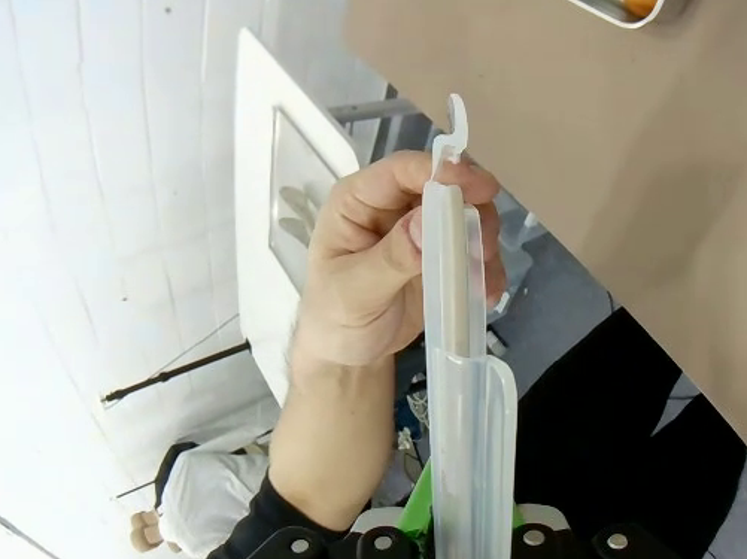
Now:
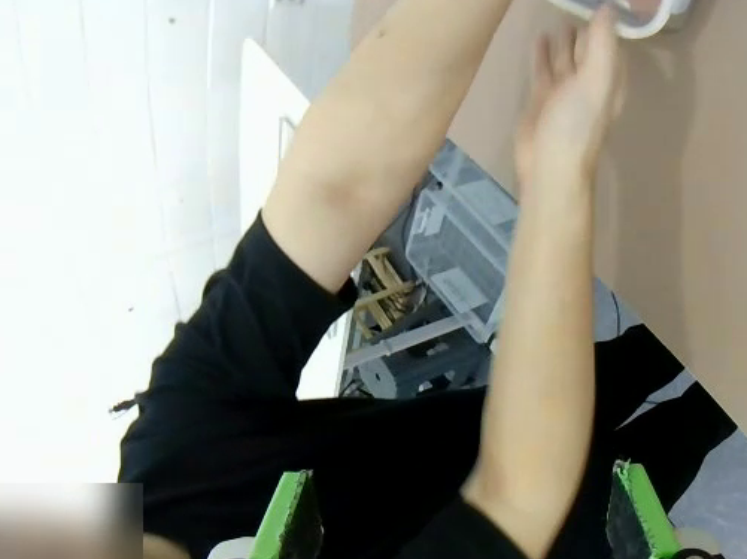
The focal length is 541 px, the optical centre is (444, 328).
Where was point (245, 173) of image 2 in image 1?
[238, 164]
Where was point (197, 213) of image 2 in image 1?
[191, 204]
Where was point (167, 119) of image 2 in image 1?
[162, 109]
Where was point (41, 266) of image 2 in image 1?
[34, 256]
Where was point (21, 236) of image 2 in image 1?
[15, 226]
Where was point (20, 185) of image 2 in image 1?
[14, 175]
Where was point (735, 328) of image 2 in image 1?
[728, 328]
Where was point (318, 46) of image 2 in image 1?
[314, 37]
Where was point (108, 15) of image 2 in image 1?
[103, 5]
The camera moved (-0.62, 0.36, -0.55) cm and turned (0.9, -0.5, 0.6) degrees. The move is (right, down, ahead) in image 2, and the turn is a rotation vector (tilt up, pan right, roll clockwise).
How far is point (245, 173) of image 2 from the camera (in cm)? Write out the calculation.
Match in image 1: (238, 164)
Lens distortion: too large to triangulate
Depth by eye ≈ 135.2 cm
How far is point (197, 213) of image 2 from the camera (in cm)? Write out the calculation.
Match in image 1: (191, 204)
Lens distortion: too large to triangulate
Depth by eye ≈ 203.5 cm
